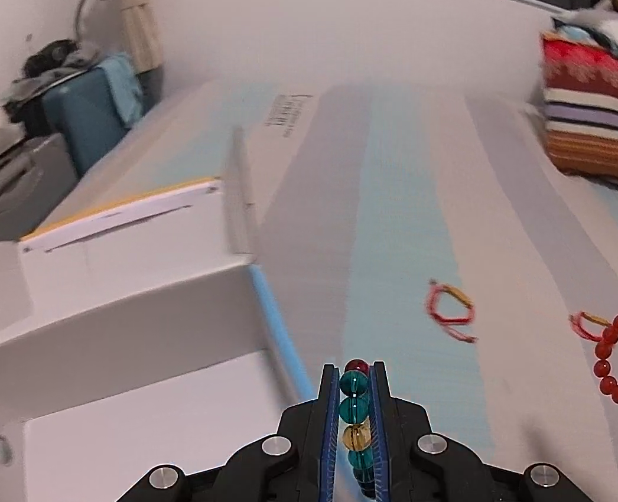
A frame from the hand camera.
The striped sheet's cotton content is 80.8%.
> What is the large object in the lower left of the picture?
It is an open white box.
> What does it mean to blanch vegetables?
Boil them briefly, then cool them in ice water
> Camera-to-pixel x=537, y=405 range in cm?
29.1 centimetres
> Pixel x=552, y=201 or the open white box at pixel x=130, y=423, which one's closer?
the open white box at pixel x=130, y=423
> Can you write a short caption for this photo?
A gripper holds a beaded bracelet beside an open box on a striped bed.
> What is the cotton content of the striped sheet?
The striped sheet's cotton content is 80.8%.
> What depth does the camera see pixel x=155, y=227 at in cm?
49.0 centimetres
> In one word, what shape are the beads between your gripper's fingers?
Round
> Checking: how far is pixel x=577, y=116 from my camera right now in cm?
67.6 centimetres
